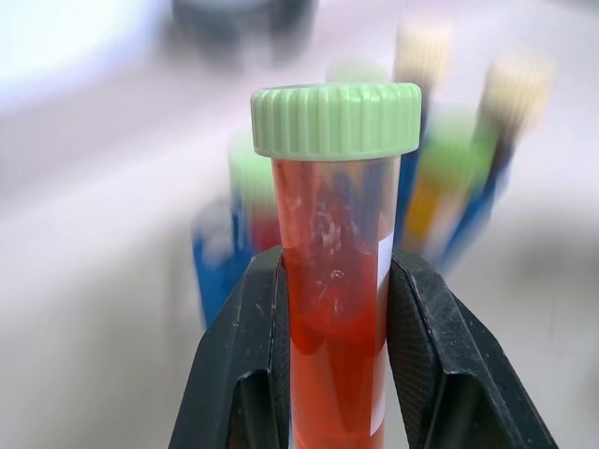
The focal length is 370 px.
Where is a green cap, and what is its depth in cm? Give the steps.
Position in the image: (323, 122)
Opposite edges: (252, 122), (419, 122)
Span in the image = 419 - 252 = 167 px
Real span: about 3.3 cm
Distance from the camera = focal length * real span / span in the image = 370 * 3.3 / 167 = 7.3 cm
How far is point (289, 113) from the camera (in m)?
0.068
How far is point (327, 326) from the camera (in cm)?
8.4
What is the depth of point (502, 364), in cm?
6.0
